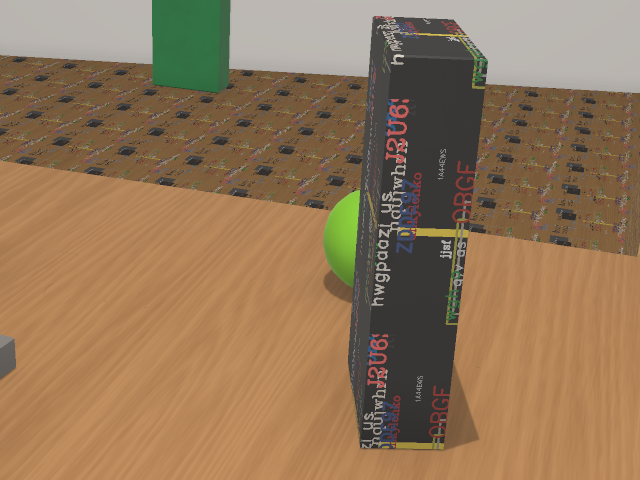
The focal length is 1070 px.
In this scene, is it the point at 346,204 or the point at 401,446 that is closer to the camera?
the point at 401,446

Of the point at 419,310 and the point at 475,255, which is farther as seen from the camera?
the point at 475,255

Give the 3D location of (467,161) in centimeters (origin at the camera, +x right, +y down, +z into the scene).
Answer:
(5.9, -3.1, 42.9)

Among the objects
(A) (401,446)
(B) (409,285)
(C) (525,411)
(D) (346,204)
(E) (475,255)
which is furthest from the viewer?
(E) (475,255)

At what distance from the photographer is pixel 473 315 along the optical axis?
0.611 meters

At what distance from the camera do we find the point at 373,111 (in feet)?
1.536

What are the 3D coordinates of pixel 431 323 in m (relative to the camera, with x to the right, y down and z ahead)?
(0.048, 0.036, 0.456)

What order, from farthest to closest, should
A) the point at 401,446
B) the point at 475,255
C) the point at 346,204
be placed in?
the point at 475,255, the point at 346,204, the point at 401,446

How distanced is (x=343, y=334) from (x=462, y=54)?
0.686 ft

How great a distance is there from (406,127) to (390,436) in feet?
0.469

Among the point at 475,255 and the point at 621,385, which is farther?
the point at 475,255

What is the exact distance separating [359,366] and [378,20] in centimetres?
15.7

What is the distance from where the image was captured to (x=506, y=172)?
284.0cm

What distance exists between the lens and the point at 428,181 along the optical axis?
0.431m

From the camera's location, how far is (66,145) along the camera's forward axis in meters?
2.851

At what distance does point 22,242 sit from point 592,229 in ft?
6.523

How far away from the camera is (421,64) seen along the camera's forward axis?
1.353 ft

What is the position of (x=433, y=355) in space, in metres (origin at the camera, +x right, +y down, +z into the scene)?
(0.049, 0.050, 0.462)

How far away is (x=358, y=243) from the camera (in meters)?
0.515

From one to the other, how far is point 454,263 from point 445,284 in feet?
0.033

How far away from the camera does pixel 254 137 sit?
9.871 ft

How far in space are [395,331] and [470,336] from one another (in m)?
0.140

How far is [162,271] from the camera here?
2.112ft
